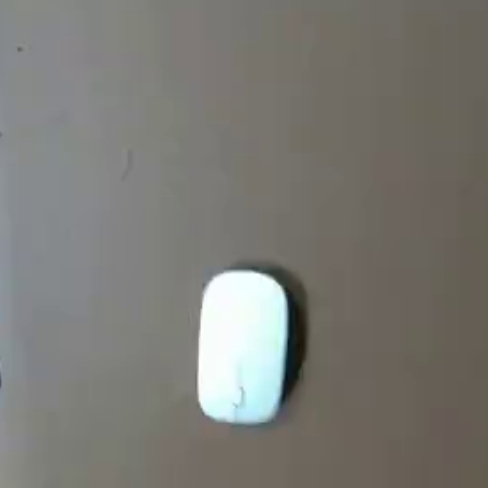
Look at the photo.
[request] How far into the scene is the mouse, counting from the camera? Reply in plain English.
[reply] Somewhere near 18.0 inches.
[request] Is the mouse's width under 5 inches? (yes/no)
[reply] yes
